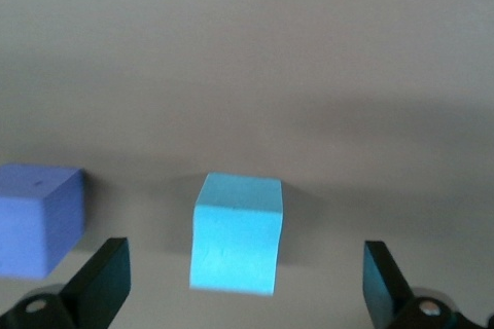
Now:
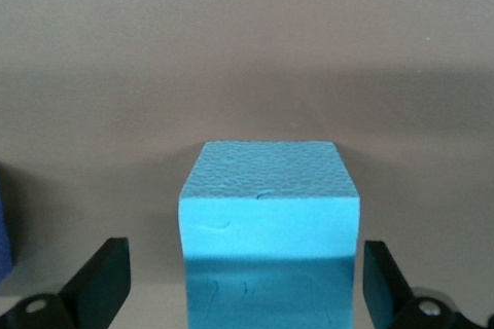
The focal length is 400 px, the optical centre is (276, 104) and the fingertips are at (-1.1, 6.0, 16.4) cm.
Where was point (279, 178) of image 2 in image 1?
[245, 199]
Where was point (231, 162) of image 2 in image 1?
[221, 187]
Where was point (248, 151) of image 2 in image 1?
[232, 181]
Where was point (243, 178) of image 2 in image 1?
[227, 197]
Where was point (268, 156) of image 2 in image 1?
[242, 185]
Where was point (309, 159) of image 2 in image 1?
[264, 189]
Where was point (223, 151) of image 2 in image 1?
[218, 179]
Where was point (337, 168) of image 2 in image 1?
[277, 196]
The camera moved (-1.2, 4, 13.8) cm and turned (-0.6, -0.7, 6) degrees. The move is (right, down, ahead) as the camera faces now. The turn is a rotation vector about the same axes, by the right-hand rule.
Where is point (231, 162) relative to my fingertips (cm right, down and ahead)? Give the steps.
Same point in image 1: (221, 187)
Lens distortion: small
With the camera's turn undone = (221, 187) rotated by (0.6, 0.7, -6) degrees = (235, 188)
Disparity in y = 188 − 162 = 26 px
Pixels from centre = 188 − 104 = 84 px
Depth = (focal length × move down − pixels from centre × move ahead) ÷ disparity = (400 × 4 − 84 × 13.8) ÷ 26 = (1600 − 1159.2) ÷ 26 = 440.8 ÷ 26 = 17.0 cm
Right of the camera = (x − centre x) × depth ÷ focal length = (231 − 276) × 17.0 ÷ 400 = -1.9 cm
Down from the camera = (y − centre y) × depth ÷ focal length = (162 − 104) × 17.0 ÷ 400 = 2.5 cm
From the fingertips = (right, down, depth) − fingertips = (-1.9, 2.5, 17.0) − (-1.1, 6.0, 16.4) = (-0.8, -3.5, 0.6) cm
Is that point where the fingertips would close? no
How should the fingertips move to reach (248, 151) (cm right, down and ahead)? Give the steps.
Same point in image 1: (232, 181)
Lens distortion: small, but the parallax is too slight for a reliable depth
Depth by eye ≈ 17.3 cm
Right of the camera = (x − centre x) × depth ÷ focal length = (248 − 276) × 17.3 ÷ 400 = -1.2 cm
Down from the camera = (y − centre y) × depth ÷ focal length = (151 − 104) × 17.3 ÷ 400 = 2.0 cm
From the fingertips = (right, down, depth) − fingertips = (-1.2, 2.0, 17.3) − (-1.1, 6.0, 16.4) = (-0.1, -4.0, 0.9) cm
Is that point where the fingertips would close? no
